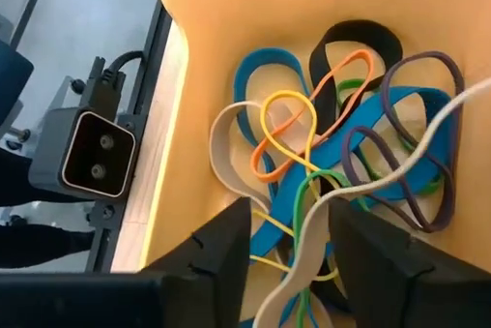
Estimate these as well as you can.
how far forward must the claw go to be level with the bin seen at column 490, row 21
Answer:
3.3 cm.
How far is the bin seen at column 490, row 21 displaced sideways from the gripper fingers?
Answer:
Right 7.8 cm.
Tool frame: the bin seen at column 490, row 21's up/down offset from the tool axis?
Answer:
Up 6.2 cm.
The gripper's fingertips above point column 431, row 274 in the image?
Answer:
Yes.
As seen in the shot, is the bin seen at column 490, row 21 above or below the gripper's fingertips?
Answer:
Above.
